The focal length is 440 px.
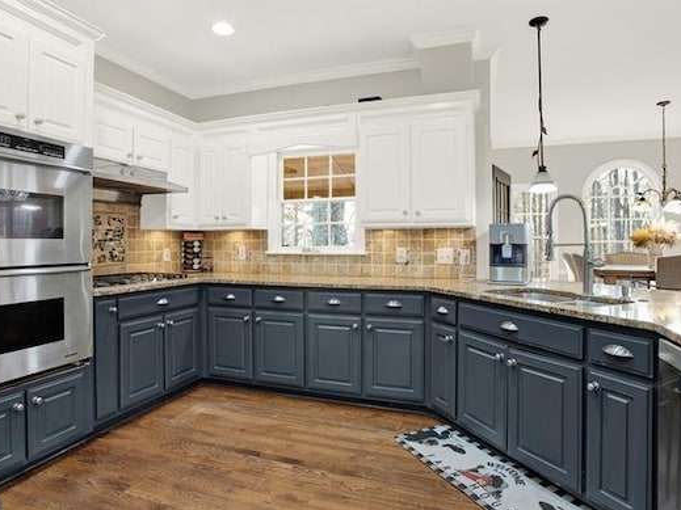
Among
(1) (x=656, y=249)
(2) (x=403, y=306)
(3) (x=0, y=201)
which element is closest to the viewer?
(3) (x=0, y=201)

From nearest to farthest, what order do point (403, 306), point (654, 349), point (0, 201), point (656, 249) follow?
point (654, 349) < point (0, 201) < point (403, 306) < point (656, 249)

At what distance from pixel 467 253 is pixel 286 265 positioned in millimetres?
1684

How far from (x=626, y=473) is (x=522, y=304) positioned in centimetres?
81

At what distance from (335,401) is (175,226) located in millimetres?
2116

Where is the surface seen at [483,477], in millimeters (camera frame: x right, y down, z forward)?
(739, 1151, 2284)

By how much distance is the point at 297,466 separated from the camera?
2420 mm

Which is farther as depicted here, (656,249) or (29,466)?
(656,249)

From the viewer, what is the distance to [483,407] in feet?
8.44

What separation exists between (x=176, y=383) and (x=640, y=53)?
4.78 metres

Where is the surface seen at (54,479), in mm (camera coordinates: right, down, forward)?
(-1479, 1159, 2286)

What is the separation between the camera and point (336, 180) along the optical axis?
4112mm

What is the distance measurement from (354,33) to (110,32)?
6.06 ft

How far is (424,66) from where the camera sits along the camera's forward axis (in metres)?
3.50

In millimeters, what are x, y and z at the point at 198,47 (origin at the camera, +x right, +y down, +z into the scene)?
(-1154, -1691, 3532)

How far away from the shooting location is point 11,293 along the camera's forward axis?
7.13ft

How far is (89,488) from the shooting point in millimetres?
2204

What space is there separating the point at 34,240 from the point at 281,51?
2.36 metres

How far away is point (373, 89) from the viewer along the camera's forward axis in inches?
152

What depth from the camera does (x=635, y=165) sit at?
7.04 m

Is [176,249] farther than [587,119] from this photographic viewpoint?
No

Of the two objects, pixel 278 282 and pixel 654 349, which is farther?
pixel 278 282

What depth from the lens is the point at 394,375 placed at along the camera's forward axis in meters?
3.17
